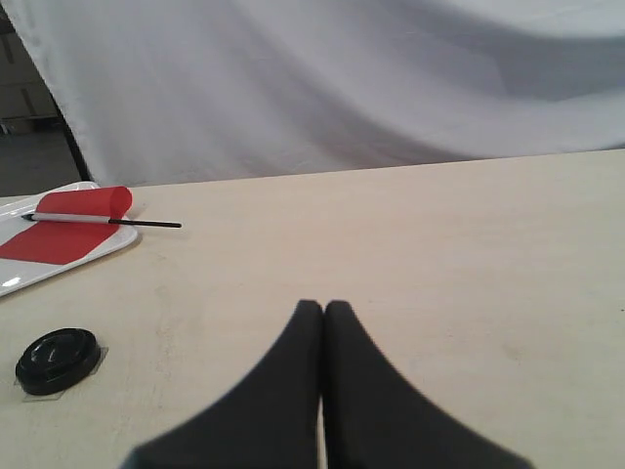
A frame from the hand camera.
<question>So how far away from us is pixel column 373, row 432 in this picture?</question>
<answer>~6.4cm.</answer>
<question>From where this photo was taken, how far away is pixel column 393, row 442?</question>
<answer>~6.0cm.</answer>
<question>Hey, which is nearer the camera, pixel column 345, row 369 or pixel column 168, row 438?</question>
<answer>Pixel column 168, row 438.</answer>
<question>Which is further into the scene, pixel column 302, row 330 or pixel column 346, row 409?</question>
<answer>Pixel column 302, row 330.</answer>
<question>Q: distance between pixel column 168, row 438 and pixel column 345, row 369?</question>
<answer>~3.3cm.</answer>
